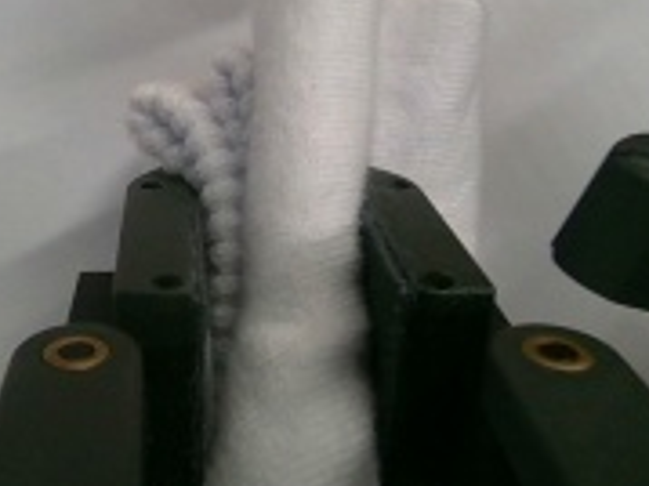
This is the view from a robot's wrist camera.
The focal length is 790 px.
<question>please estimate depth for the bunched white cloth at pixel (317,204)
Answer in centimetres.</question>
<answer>9.6 centimeters</answer>
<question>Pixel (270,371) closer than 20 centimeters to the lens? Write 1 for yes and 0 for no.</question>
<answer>1</answer>
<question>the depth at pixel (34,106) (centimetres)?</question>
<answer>12.0 centimeters</answer>
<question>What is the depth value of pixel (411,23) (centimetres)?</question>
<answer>12.1 centimeters</answer>
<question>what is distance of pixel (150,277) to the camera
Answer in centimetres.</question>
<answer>7.9 centimeters</answer>
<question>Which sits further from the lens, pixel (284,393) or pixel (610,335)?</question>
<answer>Pixel (610,335)</answer>
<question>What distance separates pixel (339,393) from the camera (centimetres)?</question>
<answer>8.9 centimeters</answer>
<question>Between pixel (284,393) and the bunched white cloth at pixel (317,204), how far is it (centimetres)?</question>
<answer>2.3 centimeters</answer>
